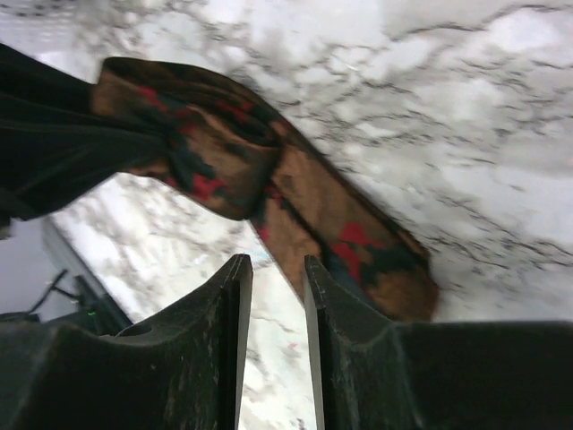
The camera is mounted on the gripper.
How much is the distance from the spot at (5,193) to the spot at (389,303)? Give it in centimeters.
19.1 cm.
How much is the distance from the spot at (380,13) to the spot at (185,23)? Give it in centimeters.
16.2 cm.
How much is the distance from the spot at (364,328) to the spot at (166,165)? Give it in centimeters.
17.2 cm.
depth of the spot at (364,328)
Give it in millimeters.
71 mm.
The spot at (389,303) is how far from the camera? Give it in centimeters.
16.5 cm.
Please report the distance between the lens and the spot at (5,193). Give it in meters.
0.167 m.
